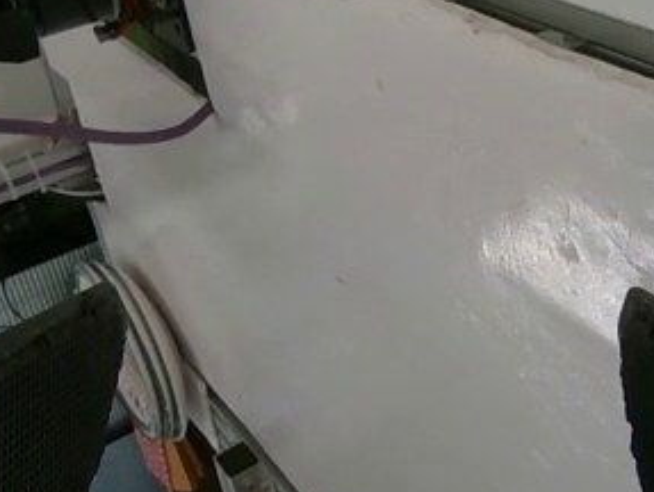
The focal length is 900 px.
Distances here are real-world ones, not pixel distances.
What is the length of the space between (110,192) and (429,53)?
2.077 feet

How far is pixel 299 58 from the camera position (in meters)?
0.399

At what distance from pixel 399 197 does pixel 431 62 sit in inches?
3.04

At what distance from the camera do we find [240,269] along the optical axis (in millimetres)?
620

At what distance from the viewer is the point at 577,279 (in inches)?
11.24

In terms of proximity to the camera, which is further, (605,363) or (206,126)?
(206,126)

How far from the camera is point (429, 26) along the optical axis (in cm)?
30.0

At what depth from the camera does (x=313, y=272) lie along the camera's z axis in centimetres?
50.1

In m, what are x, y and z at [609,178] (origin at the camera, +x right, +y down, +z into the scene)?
(0.082, -0.019, 0.252)

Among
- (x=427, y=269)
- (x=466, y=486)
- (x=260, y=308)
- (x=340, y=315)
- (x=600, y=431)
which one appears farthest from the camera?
(x=260, y=308)

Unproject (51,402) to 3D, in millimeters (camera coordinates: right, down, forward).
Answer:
(-36, 21, 122)

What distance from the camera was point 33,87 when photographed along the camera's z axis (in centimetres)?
91.3

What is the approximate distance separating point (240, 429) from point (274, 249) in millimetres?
343

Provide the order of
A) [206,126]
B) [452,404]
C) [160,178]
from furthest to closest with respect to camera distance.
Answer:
[160,178]
[206,126]
[452,404]

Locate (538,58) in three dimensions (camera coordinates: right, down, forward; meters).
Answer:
(0.063, -0.056, 0.257)

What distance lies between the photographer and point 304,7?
375mm

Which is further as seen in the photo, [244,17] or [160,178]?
[160,178]

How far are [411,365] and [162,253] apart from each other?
421mm

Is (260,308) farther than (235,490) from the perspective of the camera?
No

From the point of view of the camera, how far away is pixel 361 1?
0.331m

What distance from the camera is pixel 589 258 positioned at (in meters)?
0.276

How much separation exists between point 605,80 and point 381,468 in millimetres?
355

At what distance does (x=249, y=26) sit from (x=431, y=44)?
0.504ft
